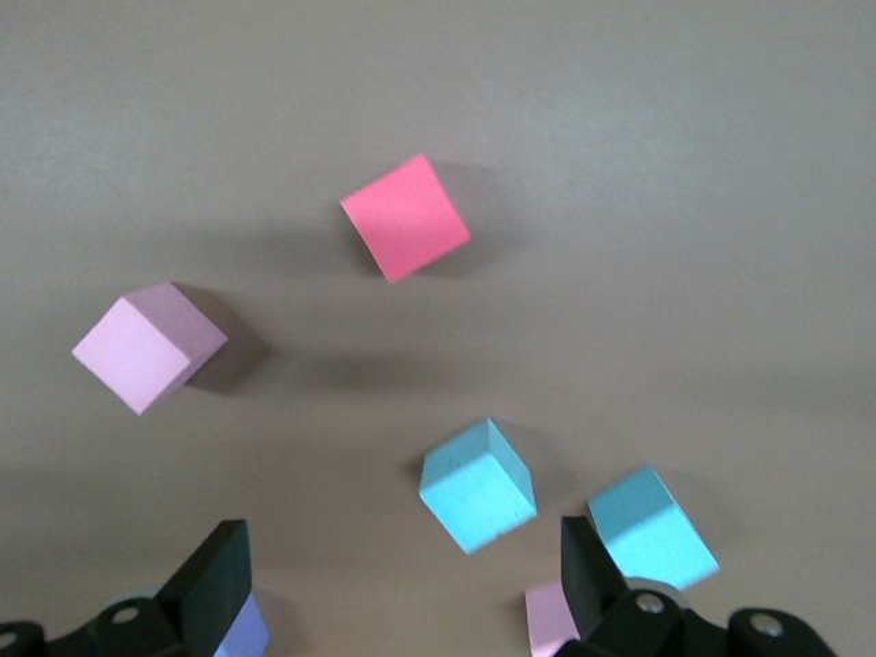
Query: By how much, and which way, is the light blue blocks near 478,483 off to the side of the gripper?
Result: 3.8 centimeters right
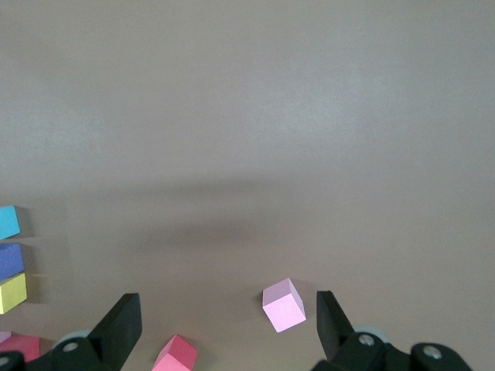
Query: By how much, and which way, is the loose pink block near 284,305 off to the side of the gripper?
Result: 7.8 centimeters right
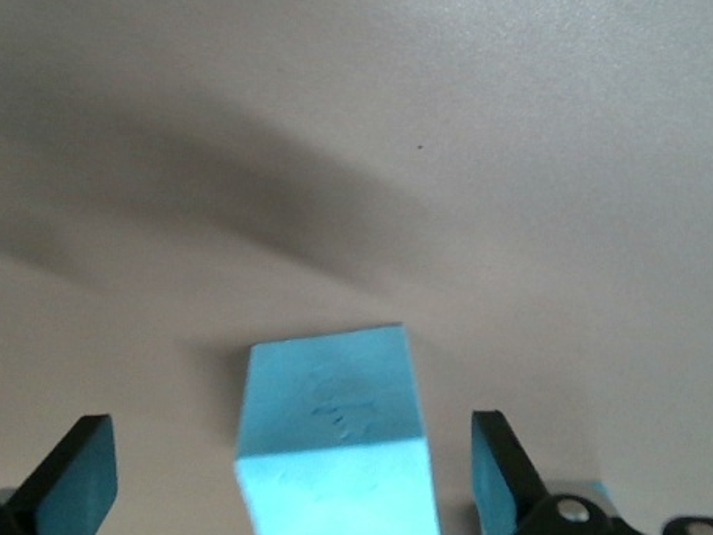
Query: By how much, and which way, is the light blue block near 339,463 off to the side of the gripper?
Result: 1.3 centimeters right
